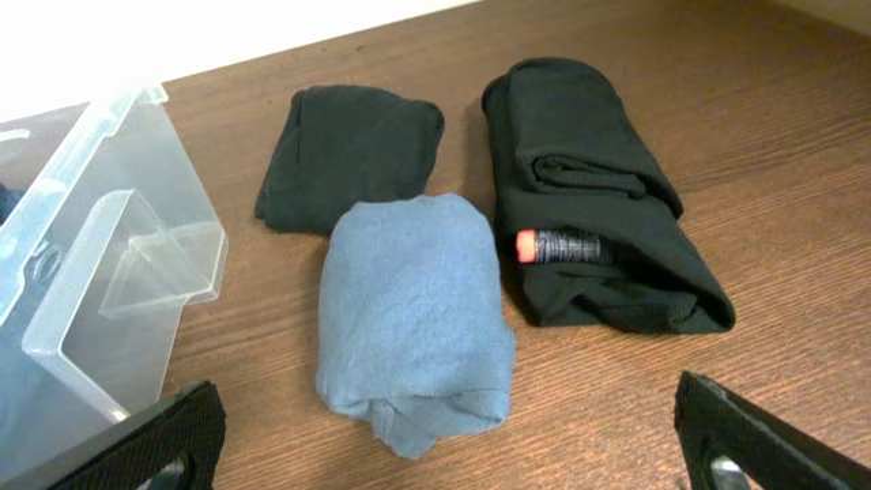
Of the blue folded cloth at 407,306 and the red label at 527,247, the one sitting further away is the red label.
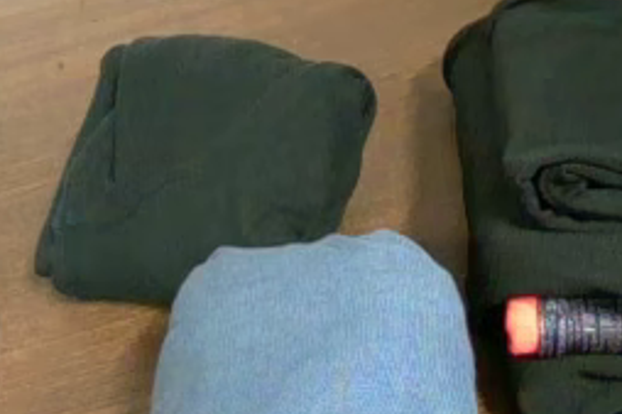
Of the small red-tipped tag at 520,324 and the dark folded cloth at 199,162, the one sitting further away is the dark folded cloth.
